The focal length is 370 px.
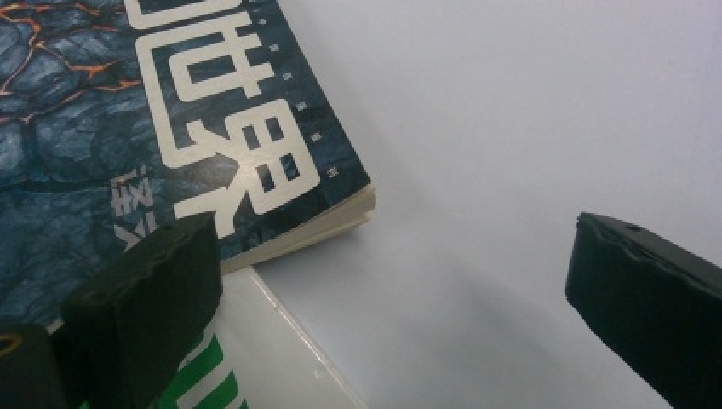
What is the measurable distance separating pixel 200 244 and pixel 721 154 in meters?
0.198

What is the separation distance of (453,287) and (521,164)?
0.190ft

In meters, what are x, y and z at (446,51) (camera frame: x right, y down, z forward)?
(0.040, -0.069, 0.169)

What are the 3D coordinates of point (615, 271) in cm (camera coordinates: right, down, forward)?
(5.1, 1.3, 7.3)

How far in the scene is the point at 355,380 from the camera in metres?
0.108

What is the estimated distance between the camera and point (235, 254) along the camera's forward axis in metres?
0.108

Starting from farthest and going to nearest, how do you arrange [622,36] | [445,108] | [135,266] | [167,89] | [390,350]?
[622,36] → [445,108] → [167,89] → [390,350] → [135,266]

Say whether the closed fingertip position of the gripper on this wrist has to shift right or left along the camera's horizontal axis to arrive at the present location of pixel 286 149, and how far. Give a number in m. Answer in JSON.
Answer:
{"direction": "left", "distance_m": 0.033}

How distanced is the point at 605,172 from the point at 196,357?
0.509 ft

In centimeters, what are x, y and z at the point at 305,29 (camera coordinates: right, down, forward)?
(-2.5, -8.0, 17.0)

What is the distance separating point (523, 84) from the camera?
162mm

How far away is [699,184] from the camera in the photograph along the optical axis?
14.4 cm

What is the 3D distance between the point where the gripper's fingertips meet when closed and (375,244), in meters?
0.016

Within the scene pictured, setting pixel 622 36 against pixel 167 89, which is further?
pixel 622 36

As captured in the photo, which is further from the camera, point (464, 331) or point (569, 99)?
point (569, 99)

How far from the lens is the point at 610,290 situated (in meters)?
0.074

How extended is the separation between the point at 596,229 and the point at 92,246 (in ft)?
0.437

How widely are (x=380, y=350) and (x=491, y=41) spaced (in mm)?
146

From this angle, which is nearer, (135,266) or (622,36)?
(135,266)

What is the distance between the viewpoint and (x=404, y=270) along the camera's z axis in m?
0.123

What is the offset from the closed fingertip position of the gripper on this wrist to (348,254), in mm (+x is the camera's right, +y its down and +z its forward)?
(-13, 10, 12)

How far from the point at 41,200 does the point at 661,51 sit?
0.261m

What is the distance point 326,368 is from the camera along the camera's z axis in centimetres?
9.9

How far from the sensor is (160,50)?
14.0 centimetres

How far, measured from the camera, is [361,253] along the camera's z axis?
125 millimetres

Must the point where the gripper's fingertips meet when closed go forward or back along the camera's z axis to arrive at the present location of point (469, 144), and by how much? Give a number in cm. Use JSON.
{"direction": "forward", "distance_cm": 3.4}

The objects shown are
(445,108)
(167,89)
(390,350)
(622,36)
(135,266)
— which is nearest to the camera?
(135,266)
